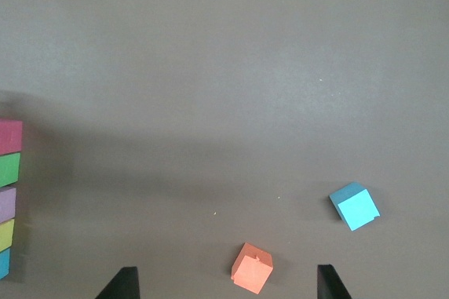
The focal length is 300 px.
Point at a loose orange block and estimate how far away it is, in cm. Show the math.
Location: (253, 268)
Opposite edges: (243, 287), (261, 249)
Size in the image = √((261 - 243)² + (287 - 249)²) = 42 px
Real size ≈ 7.9 cm
Depth = focal length · real size / size in the image = 300 · 7.9 / 42 = 56.4 cm
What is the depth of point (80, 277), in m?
0.634
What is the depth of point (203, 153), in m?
0.591
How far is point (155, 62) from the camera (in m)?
0.564
